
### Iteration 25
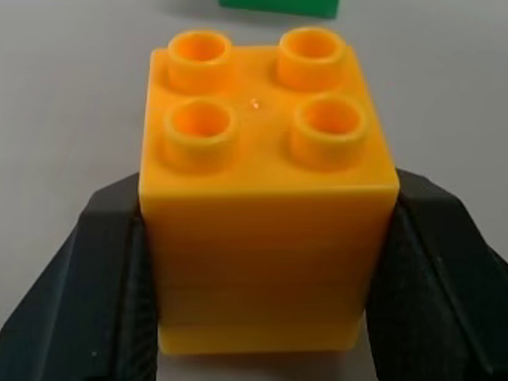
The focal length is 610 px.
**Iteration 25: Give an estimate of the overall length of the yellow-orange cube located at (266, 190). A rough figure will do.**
0.05 m

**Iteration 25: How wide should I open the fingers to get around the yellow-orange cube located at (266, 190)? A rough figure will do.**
0.03 m


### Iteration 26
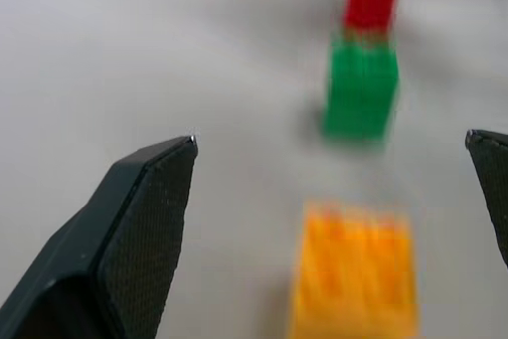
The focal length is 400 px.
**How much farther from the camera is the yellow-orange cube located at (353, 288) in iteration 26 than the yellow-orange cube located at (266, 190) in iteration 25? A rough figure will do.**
0.03 m

